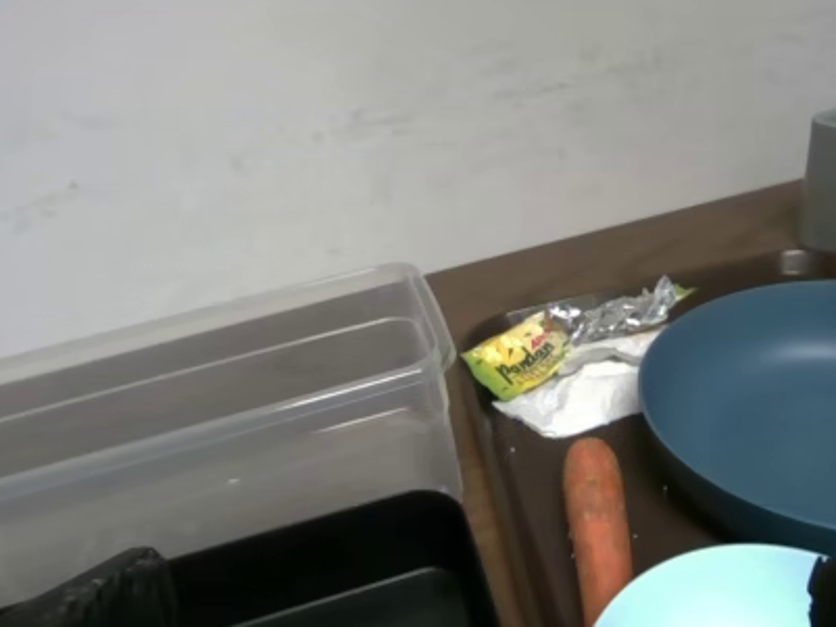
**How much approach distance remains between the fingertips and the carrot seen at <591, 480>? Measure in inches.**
7.3

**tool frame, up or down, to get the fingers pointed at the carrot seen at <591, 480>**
down

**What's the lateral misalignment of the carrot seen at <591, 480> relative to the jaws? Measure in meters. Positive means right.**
+0.044

